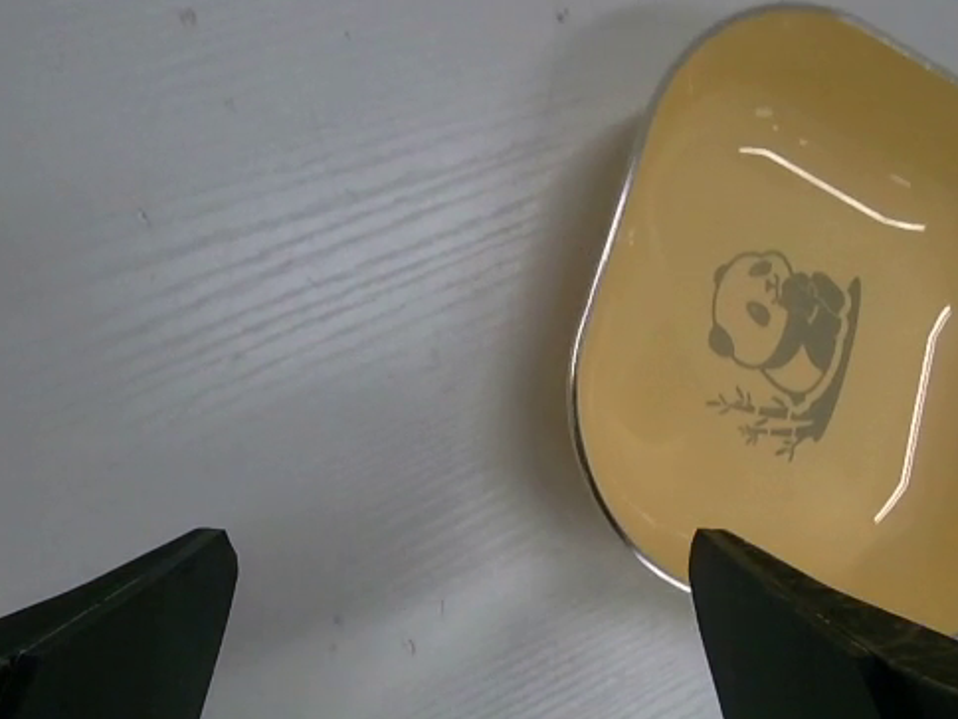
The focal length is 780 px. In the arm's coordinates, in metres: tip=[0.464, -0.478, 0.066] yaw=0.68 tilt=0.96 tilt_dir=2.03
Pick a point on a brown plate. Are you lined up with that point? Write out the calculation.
Brown plate: at (842, 315)
Spot straight below the gripper: (420, 534)
Gap right in the picture ≈ 0.115 m
Gap up in the picture ≈ 0.056 m
Picture right, in the arm's axes = (cos(yaw), sin(yaw)) = (cos(0.68), sin(0.68)) = (0.778, 0.629)
Picture up, in the arm's axes = (-sin(yaw), cos(yaw)) = (-0.629, 0.778)
Move = gap right × picture right + gap up × picture up = 0.115 × (0.778, 0.629) + 0.056 × (-0.629, 0.778) = (0.054, 0.116) m
Target = tip + move = (0.464, -0.478) + (0.054, 0.116) = (0.518, -0.362) m
Length of the move = √(0.054² + 0.116²) = 0.128 m
Lined up (within 0.02 m)? 0.128 ≥ 0.02, so no
